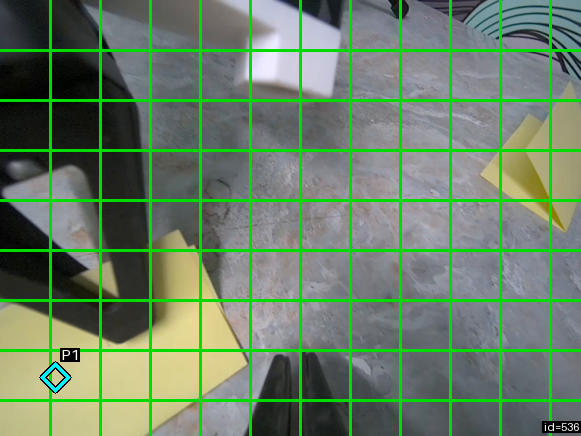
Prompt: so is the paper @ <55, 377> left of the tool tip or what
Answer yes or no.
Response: Yes.

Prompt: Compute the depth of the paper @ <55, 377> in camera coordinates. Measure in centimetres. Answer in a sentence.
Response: The range from the camera to the paper @ <55, 377> is 9.2 cm.

